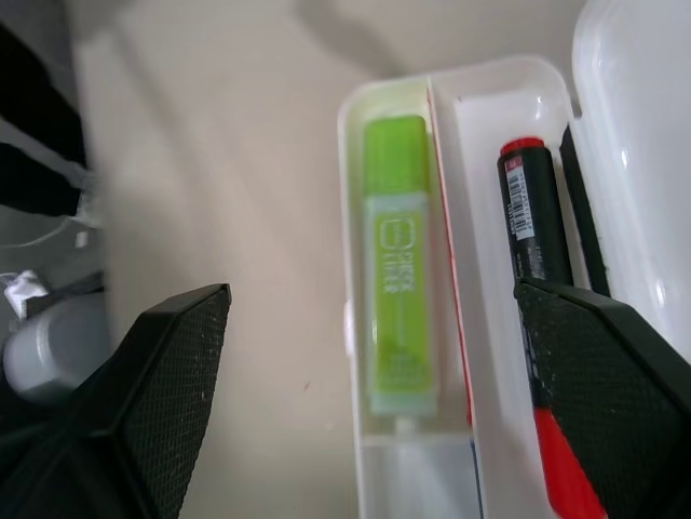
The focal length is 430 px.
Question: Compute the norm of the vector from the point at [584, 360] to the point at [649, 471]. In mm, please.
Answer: 20 millimeters.

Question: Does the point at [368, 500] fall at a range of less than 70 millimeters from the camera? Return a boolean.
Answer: False

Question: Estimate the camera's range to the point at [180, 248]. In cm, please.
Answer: 20.7 centimeters.

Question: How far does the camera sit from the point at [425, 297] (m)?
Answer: 0.154 meters.

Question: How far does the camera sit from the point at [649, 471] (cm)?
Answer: 6.1 centimeters.

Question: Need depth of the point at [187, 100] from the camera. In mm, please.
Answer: 229 millimeters.

